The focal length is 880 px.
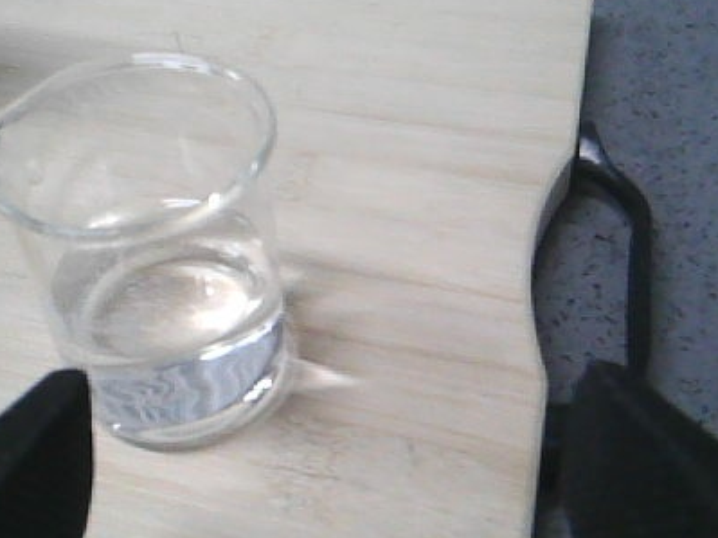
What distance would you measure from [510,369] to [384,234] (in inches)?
1.88

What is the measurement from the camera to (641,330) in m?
0.203

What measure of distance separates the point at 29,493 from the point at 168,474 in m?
0.076

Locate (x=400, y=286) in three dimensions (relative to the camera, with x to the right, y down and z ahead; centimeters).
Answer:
(0.9, 0.4, 20.1)

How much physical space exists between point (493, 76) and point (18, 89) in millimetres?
143

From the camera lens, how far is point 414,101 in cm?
25.1

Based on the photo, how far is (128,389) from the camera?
0.160m

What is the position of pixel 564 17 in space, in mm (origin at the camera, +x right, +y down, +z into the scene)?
(67, -82, 282)

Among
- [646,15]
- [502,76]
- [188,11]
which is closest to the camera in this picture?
[502,76]

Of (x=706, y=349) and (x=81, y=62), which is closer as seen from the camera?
(x=706, y=349)

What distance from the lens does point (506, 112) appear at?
24.7 cm

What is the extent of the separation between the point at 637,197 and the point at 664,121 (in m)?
0.054

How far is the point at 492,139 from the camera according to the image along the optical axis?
0.782ft

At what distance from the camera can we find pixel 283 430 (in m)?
0.176

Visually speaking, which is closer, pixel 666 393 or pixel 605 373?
pixel 605 373

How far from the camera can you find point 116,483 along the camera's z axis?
0.556 feet

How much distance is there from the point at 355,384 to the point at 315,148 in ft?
0.260

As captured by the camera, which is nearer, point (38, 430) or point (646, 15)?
point (38, 430)

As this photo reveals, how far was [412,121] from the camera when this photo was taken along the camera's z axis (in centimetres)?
24.5

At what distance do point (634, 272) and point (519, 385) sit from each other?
0.176 feet

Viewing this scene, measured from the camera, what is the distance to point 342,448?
17.3 centimetres

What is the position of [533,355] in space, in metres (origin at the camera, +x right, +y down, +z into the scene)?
(0.036, 0.018, 0.187)

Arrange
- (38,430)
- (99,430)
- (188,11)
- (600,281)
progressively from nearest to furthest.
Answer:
(38,430), (99,430), (600,281), (188,11)
